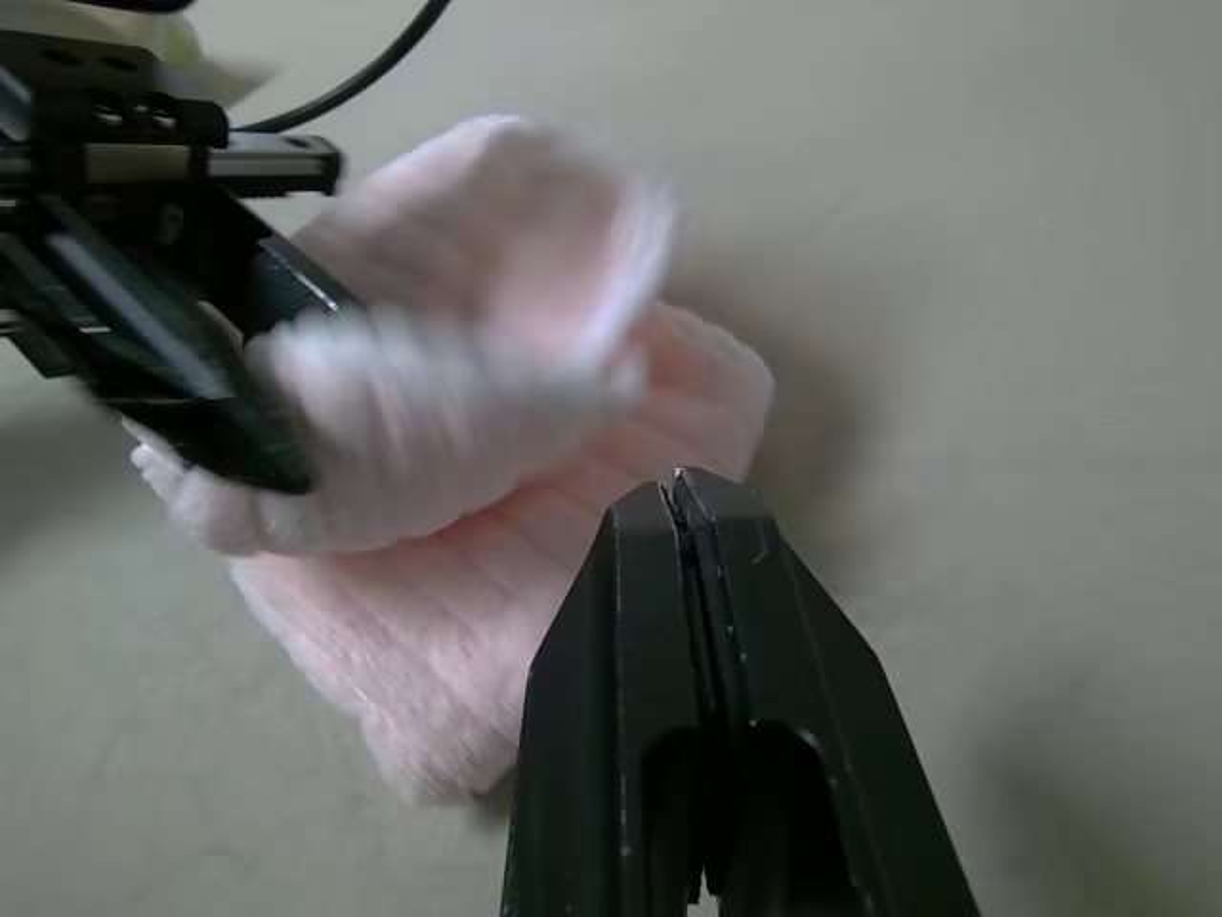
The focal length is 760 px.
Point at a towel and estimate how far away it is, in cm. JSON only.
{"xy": [459, 652], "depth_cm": 14.2}
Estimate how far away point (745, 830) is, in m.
0.061
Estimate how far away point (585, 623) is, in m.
0.068
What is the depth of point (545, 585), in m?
0.145
